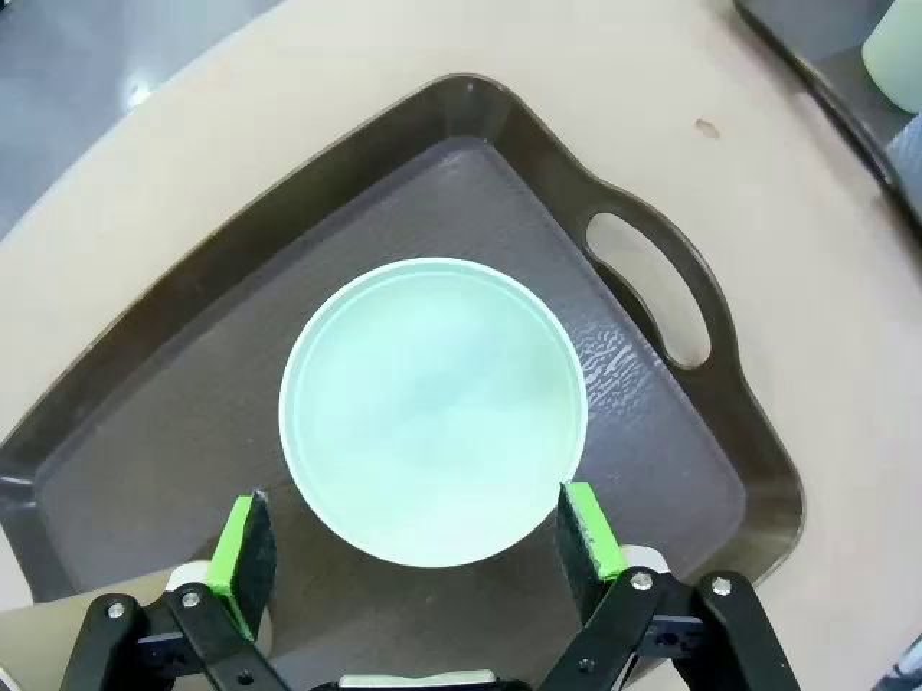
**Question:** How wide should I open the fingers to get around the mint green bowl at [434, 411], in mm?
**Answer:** 113 mm

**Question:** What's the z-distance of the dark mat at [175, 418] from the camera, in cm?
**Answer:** 25.0 cm

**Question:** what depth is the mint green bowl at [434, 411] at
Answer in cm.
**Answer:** 19.6 cm

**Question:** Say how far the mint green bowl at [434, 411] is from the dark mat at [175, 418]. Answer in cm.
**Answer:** 15.1 cm

